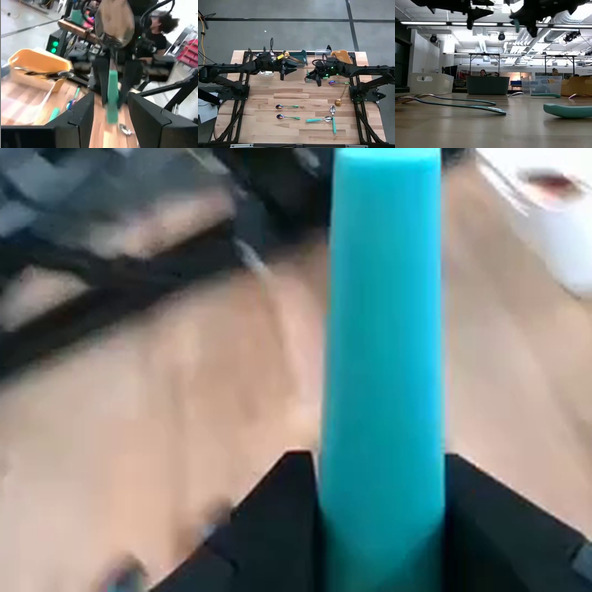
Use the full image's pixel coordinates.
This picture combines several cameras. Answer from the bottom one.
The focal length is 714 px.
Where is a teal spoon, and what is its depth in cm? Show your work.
Position in the image: (387, 338)
Endpoints: (327, 357), (440, 358)
Size in pixels = √((440 − 327)² + (358 − 357)²) = 113 px
Actual size ≈ 1.3 cm
Distance = focal length × actual size ÷ size in pixels = 714 × 1.3 ÷ 113 = 8.2 cm
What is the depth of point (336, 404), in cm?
8.1
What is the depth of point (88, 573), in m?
0.469
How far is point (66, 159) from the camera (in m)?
0.953
